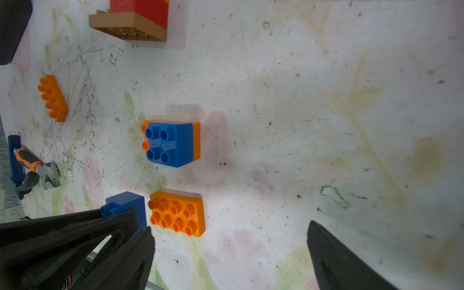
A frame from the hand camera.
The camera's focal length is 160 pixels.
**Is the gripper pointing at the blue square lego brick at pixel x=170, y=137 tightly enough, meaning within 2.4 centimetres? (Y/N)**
N.

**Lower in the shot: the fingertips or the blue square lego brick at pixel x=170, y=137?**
The fingertips.

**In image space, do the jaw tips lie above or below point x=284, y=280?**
Above.

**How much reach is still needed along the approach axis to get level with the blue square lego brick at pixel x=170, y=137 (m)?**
0.045 metres.

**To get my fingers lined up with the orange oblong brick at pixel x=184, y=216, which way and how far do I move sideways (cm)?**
Left: 4.4 centimetres.

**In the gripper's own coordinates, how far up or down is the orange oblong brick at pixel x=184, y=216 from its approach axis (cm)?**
Down: 4.1 centimetres.

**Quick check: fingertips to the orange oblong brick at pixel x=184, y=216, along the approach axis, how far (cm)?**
4.6 centimetres.

